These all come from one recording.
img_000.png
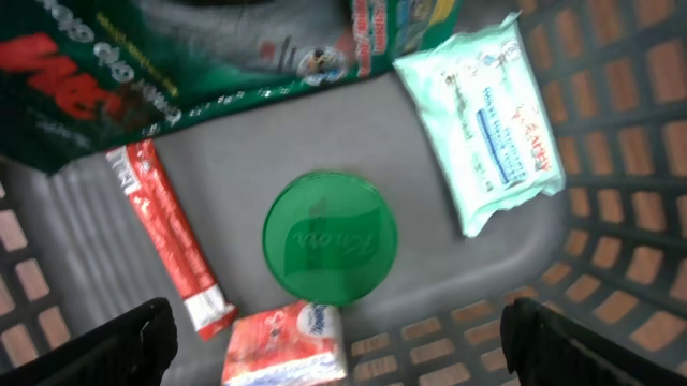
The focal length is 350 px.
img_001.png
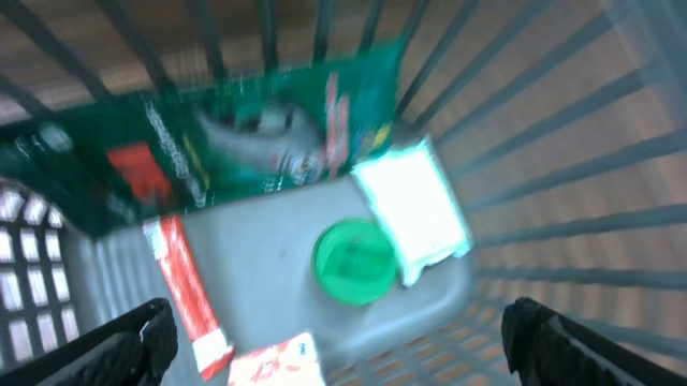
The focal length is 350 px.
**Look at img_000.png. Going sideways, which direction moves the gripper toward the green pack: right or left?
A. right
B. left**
A.

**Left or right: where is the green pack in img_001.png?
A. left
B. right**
A.

